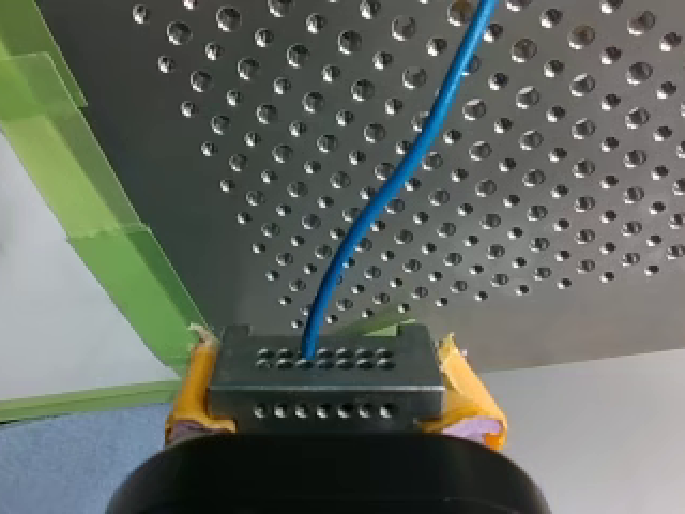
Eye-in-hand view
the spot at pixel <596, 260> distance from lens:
319 millimeters
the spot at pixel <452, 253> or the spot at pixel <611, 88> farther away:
the spot at pixel <452, 253>
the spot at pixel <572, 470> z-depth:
688 millimeters
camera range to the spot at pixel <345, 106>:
262 millimeters
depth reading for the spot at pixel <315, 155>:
279 millimeters
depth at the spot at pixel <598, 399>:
701 millimeters
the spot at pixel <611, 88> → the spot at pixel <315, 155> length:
119 millimeters
